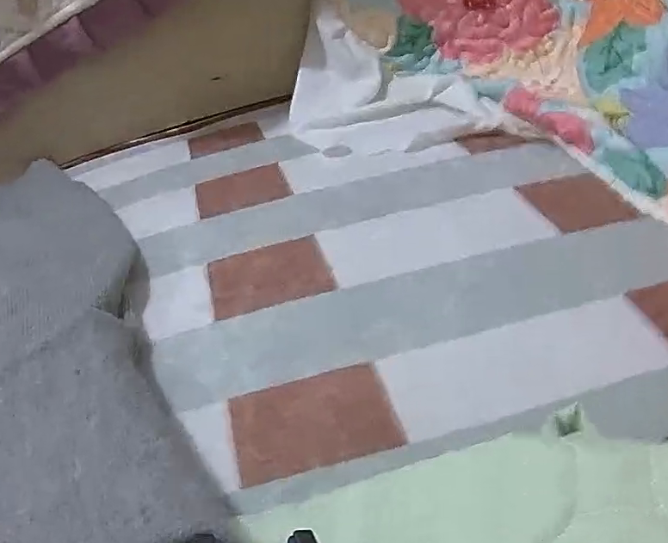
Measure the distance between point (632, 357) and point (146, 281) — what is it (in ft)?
1.00

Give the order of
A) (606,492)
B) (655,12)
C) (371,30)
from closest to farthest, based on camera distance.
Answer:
1. (606,492)
2. (655,12)
3. (371,30)

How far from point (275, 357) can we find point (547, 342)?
0.460ft

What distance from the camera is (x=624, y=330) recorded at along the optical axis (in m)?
0.32

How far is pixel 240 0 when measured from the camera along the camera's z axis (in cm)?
65.8

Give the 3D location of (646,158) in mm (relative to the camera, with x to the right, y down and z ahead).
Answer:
(233, -92, 442)

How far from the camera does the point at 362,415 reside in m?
0.29

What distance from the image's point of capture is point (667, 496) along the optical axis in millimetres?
178

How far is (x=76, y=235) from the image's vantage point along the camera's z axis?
48.4cm

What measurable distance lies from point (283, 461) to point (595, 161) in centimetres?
34.3

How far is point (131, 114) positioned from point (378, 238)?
1.294 feet

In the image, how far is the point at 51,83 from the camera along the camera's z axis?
2.116ft

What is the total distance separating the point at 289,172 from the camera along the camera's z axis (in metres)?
0.54

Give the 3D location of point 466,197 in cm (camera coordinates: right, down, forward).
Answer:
(9.4, -5.5, 45.9)

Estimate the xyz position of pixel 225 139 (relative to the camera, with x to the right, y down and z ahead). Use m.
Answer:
(-0.106, -0.135, 0.644)

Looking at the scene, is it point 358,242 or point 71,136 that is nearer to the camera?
point 358,242

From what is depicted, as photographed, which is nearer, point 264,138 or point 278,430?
point 278,430

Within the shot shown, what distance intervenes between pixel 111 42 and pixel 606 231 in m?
0.52

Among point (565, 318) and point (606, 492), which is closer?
point (606, 492)

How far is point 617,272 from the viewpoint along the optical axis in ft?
1.18

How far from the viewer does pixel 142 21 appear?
0.64 meters

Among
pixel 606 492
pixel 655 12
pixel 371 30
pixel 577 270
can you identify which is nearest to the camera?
pixel 606 492

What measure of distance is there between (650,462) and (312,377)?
0.17m
